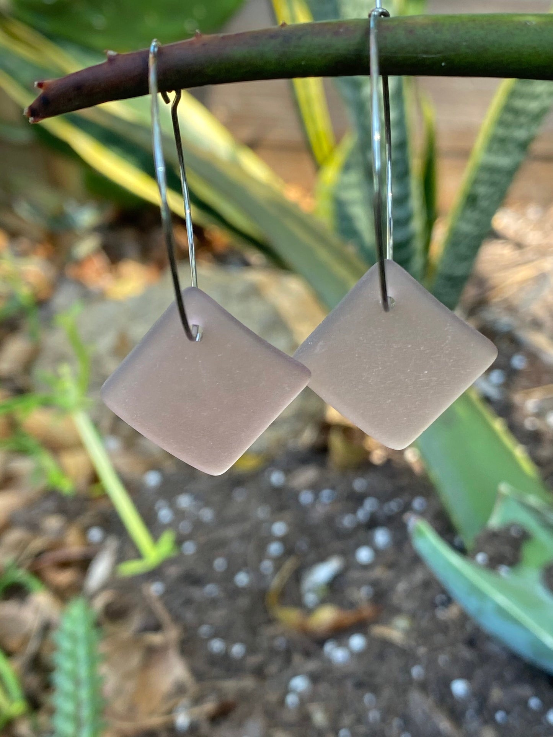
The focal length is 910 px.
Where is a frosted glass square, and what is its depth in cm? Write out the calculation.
Location: (203, 386)
Opposite edges: (101, 388), (307, 383)
Size in the image = √((307 - 101)² + (388 - 383)²) = 206 px
True size ≈ 3.0 cm
Depth = focal length · true size / size in the image = 910 · 3.0 / 206 = 13.3 cm
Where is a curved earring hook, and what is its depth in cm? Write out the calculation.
Location: (163, 189)
Opposite edges: (152, 41), (190, 340)
Size in the image = √((190 - 152)² + (340 - 41)²) = 301 px
True size ≈ 3.9 cm
Depth = focal length · true size / size in the image = 910 · 3.9 / 301 = 11.8 cm
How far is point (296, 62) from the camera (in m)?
0.116
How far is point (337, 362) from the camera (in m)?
0.133
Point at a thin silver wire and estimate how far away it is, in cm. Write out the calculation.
Location: (377, 155)
Opposite edges: (377, 0), (386, 309)
Size in the image = √((386 - 377)² + (309 - 0)²) = 309 px
True size ≈ 4.0 cm
Depth = focal length · true size / size in the image = 910 · 4.0 / 309 = 11.8 cm
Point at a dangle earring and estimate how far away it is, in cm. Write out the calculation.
Location: (390, 326)
Opposite edges: (379, 1), (397, 447)
Size in the image = √((397 - 379)² + (447 - 1)²) = 446 px
True size ≈ 6.5 cm
Depth = focal length · true size / size in the image = 910 · 6.5 / 446 = 13.3 cm
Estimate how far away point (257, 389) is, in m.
0.132
